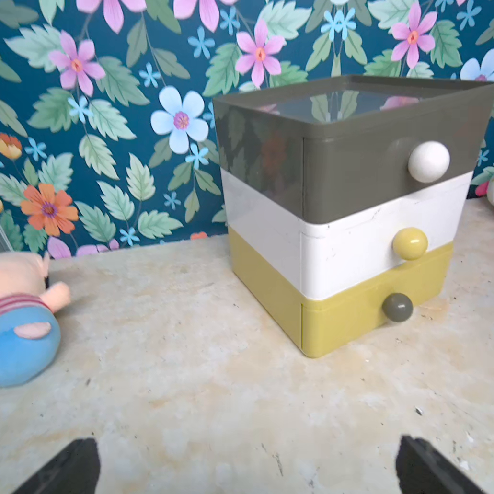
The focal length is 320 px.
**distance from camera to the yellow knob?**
11.2 inches

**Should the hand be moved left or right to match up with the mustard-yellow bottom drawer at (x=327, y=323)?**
right

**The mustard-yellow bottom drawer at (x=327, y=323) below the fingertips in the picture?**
no

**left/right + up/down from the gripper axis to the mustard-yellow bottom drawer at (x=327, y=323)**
right by 2.8 inches, then down by 3.6 inches

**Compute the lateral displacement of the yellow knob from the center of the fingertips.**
right by 5.5 inches

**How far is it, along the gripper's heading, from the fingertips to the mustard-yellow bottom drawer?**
7.5 inches

